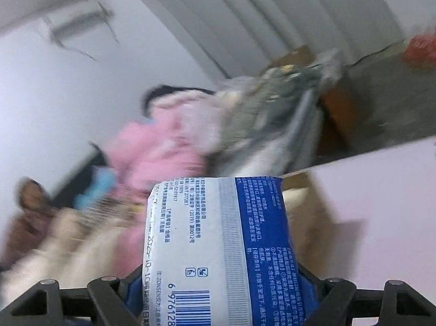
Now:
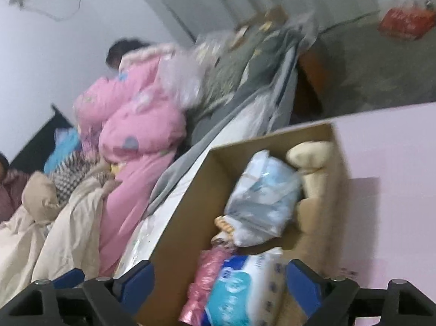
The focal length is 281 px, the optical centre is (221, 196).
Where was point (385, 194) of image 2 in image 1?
[367, 238]
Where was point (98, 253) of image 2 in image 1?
hidden
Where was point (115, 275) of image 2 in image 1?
hidden
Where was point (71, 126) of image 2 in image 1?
[106, 164]
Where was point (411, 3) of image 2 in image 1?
[433, 28]
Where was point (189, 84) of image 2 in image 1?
[208, 131]
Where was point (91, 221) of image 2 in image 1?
[112, 257]
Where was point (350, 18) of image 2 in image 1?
[377, 50]
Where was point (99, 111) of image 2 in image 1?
[128, 154]
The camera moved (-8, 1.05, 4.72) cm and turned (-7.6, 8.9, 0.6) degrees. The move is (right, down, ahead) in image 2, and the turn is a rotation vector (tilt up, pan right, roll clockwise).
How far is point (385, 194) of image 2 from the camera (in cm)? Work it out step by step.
Same point in image 1: (367, 238)
Lens distortion: too large to triangulate
Depth by eye ≈ 34.3 cm
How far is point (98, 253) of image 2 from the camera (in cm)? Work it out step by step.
Same point in image 1: hidden, so can't triangulate
Depth by eye ≈ 46.9 cm
